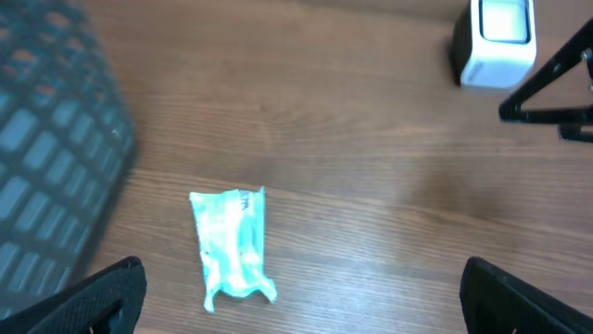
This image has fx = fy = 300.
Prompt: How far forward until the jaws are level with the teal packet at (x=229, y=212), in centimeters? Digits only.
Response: 18.5

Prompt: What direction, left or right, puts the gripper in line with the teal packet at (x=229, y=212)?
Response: left

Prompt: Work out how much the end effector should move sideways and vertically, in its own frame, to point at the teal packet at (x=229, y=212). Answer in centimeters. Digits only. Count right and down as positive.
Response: -6.9, 10.5

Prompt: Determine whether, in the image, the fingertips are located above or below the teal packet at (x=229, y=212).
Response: below

